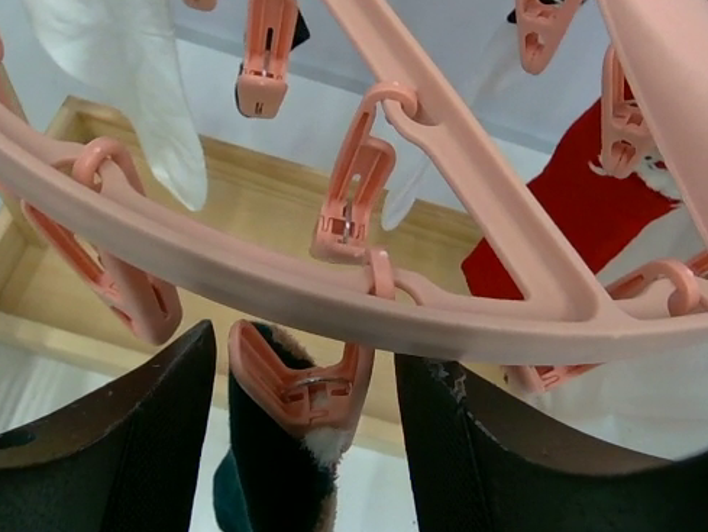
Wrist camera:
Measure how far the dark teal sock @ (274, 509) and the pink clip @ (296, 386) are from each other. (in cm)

Approx. 4.5 centimetres.

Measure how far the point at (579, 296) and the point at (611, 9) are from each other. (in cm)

Approx. 7.2 centimetres.

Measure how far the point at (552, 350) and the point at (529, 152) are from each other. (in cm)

Approx. 63.2 centimetres.

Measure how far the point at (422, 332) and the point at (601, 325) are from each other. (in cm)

Approx. 3.3 centimetres.

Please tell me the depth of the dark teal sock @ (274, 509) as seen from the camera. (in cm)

Approx. 15.9 centimetres.

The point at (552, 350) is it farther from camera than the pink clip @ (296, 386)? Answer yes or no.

No.

